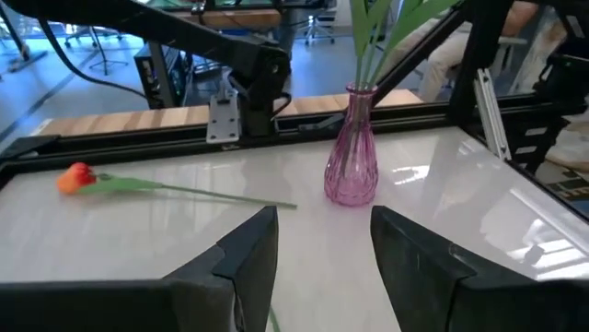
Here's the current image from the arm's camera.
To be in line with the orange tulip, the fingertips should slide 29.4 cm to the left.
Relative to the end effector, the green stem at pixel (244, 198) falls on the left.
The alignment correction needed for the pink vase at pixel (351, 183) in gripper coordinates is 5.2 cm to the right and 8.0 cm down.
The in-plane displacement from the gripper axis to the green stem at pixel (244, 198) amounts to 7.9 cm to the left and 11.1 cm down.
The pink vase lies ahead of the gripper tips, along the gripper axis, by 22.8 cm.
